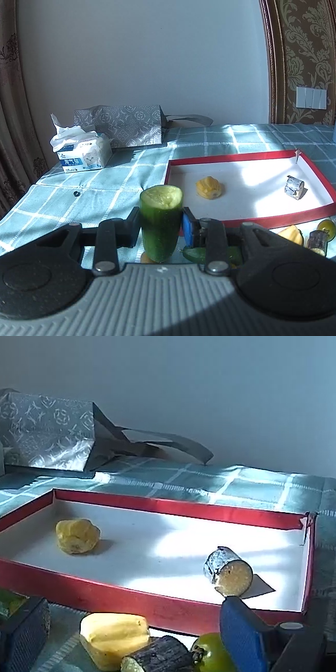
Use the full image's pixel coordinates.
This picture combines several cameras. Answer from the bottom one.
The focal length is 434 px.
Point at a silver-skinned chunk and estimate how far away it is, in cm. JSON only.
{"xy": [229, 570], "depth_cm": 34.4}
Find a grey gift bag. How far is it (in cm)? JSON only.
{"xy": [38, 434], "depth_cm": 71.8}
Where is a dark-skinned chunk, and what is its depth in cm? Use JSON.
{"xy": [158, 668], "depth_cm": 24.0}
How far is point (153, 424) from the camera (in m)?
0.956
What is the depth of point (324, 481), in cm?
66.8
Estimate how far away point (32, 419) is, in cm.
71.9
